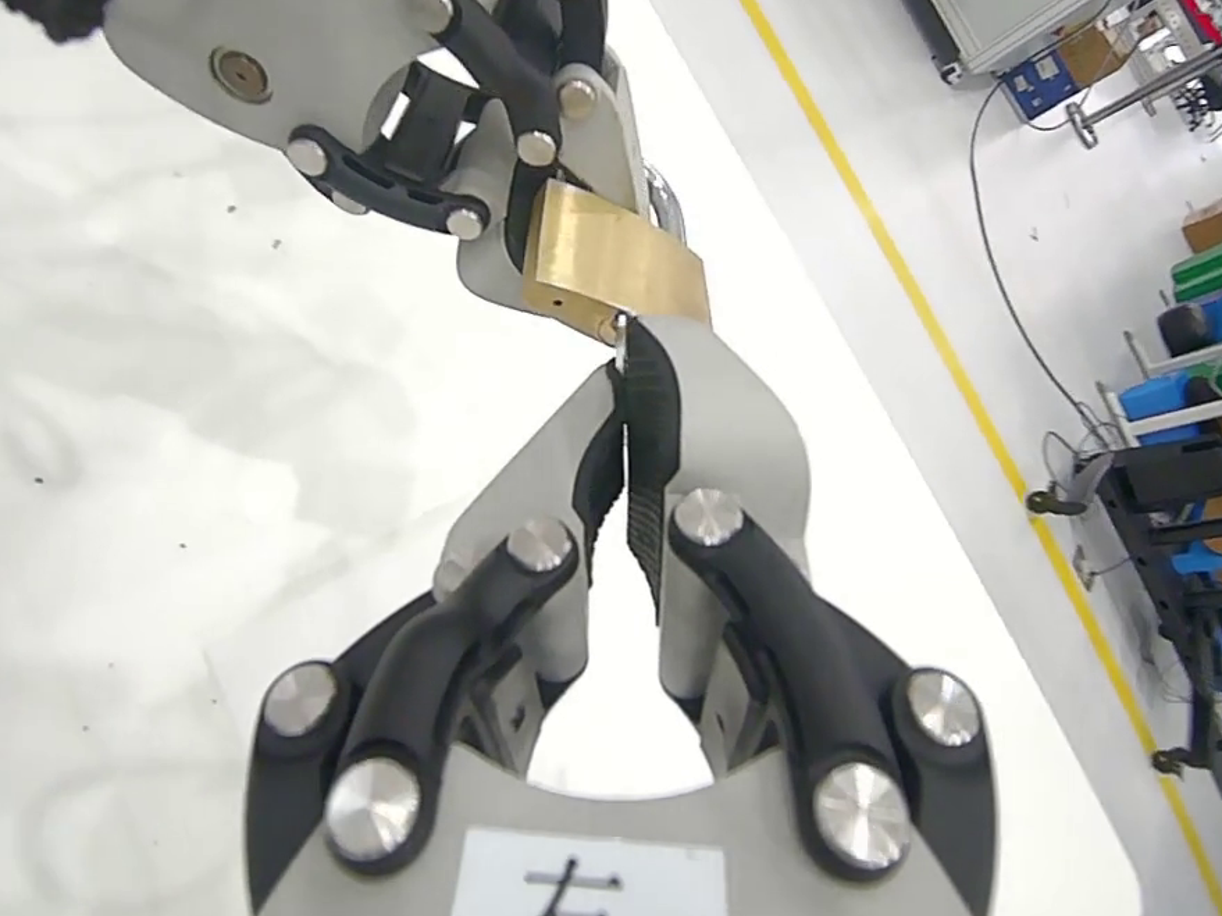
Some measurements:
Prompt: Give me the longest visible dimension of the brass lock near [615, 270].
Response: 1.7 in.

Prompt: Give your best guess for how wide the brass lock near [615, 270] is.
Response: 1.1 in.

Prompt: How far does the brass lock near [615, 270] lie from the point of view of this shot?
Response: 5.7 in.

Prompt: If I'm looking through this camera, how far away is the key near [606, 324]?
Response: 5.8 in.

